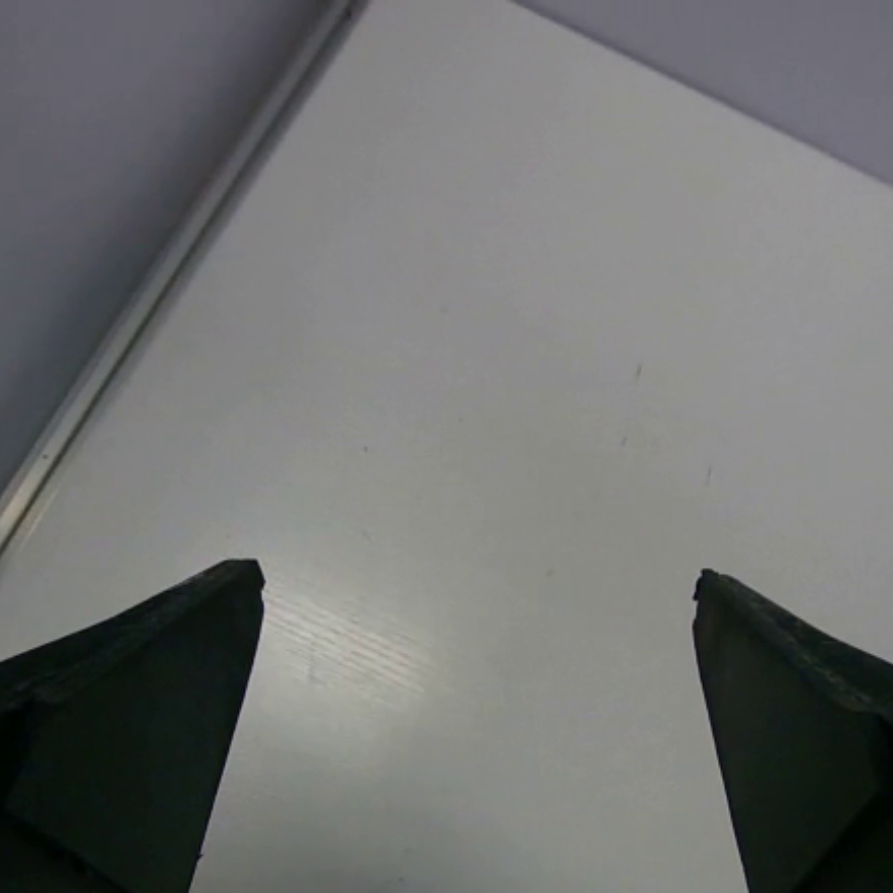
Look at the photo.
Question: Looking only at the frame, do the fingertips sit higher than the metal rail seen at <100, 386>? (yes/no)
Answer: no

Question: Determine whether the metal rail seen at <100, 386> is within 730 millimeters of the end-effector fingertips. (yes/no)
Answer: yes

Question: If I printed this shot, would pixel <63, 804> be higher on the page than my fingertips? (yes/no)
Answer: no

